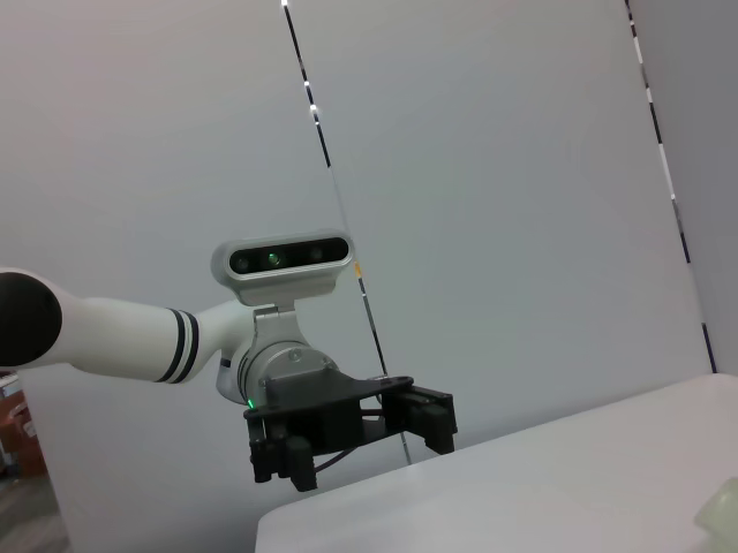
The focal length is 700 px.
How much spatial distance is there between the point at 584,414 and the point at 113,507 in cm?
57.5

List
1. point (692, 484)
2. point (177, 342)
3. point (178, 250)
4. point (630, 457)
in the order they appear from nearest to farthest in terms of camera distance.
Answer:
point (177, 342)
point (692, 484)
point (630, 457)
point (178, 250)

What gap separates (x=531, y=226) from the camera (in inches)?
34.47

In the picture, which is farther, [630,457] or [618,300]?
[618,300]

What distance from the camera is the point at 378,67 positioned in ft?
2.767

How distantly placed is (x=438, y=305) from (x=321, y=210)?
188 mm

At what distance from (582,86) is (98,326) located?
2.135 ft

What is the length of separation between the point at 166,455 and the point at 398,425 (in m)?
0.486

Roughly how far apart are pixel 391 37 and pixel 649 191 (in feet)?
1.231

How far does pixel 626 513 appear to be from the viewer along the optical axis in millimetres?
600

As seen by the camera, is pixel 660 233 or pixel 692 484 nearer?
pixel 692 484

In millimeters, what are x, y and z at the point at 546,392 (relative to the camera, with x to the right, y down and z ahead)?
(215, 145, 892)

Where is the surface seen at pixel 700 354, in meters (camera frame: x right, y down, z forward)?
(0.414, 0.098, 0.904)

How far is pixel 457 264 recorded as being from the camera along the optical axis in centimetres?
87.1

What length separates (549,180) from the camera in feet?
2.866

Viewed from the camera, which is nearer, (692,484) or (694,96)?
(692,484)

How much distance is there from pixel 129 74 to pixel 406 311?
429 mm

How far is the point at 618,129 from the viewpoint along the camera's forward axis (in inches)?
34.54

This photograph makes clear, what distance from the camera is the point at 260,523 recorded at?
79.6 cm

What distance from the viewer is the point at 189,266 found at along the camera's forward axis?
2.724 ft

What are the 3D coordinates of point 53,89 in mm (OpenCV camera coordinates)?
(-368, -215, 803)

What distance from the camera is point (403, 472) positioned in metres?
0.833

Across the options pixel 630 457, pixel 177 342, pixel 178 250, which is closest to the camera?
pixel 177 342
